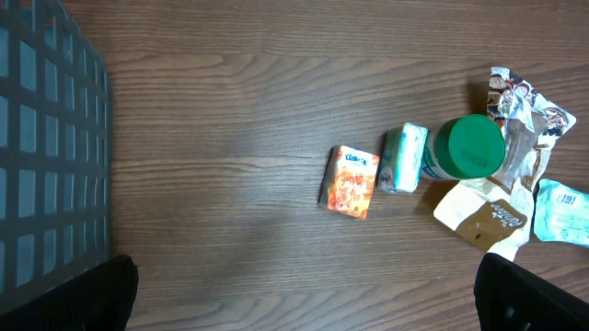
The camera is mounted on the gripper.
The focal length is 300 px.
Which side of the photo is the round green lid on, right or left?

right

From the camera's view, is the claim 'the round green lid is not right of the pale green packet at 561,222' mistaken?

no

Would nudging the camera leftward bring the pale green packet at 561,222 closer to the middle of the view?

no

